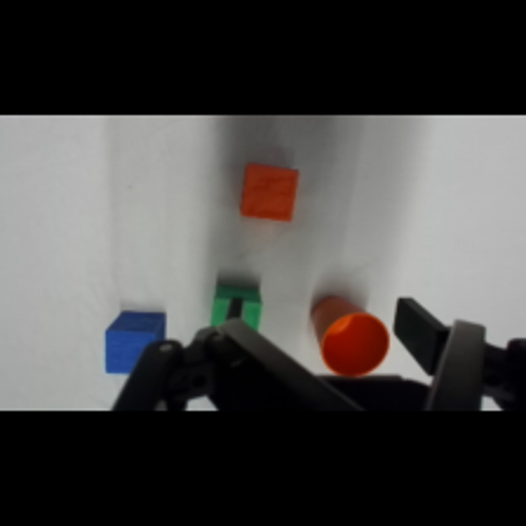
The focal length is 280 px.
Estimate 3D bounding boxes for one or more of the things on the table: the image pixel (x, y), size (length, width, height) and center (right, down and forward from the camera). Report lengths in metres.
1. blue cube: [130, 334]; [0.060, 0.059, 0.051]; [-0.151, 0.094, 0.348] m
2. orange cup: [353, 341]; [0.082, 0.076, 0.078]; [0.103, 0.084, 0.356] m

